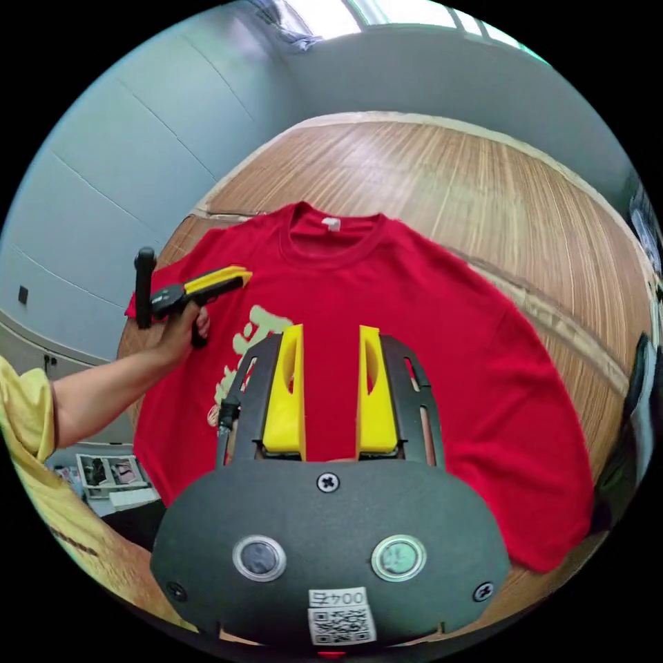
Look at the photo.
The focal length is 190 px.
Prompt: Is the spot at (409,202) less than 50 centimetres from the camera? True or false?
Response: True.

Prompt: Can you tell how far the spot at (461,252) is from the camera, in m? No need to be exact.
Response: 0.19

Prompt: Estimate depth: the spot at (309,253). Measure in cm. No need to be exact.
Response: 26

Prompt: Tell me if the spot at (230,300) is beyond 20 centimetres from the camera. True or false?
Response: True.

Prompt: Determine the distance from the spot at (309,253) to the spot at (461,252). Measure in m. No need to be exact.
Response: 0.20

